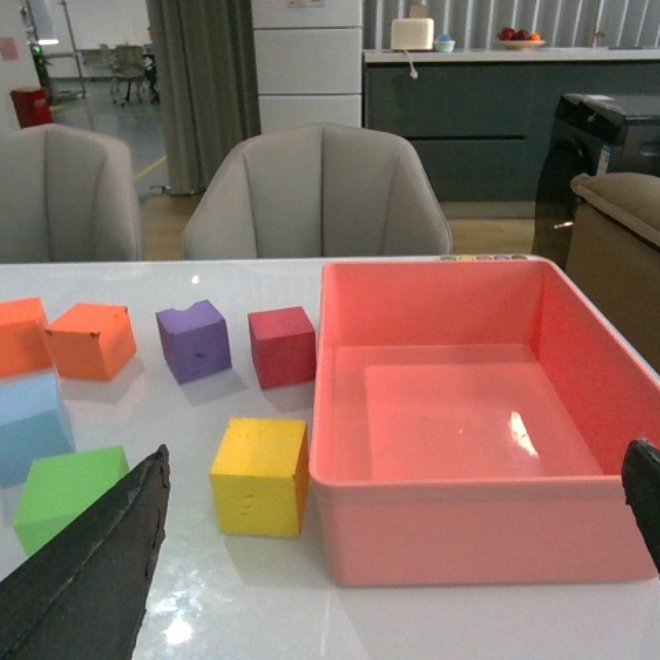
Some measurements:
Which way must you shift to be aligned with the blue block at [24, 415]: left or right?
Going by the photo, left.
What's the camera depth reading for the blue block at [24, 415]?
The blue block at [24, 415] sits about 0.430 metres away.
